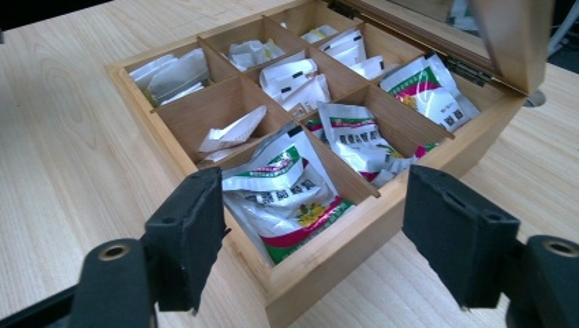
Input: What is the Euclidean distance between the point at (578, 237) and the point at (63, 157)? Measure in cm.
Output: 43.6
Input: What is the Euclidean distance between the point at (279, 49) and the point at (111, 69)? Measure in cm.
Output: 14.6
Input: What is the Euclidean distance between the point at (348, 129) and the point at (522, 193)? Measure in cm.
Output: 16.7
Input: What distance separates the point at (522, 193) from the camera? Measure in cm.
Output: 24.7
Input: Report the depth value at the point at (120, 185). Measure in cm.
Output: 25.6
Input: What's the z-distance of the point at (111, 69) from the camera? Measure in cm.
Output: 23.5
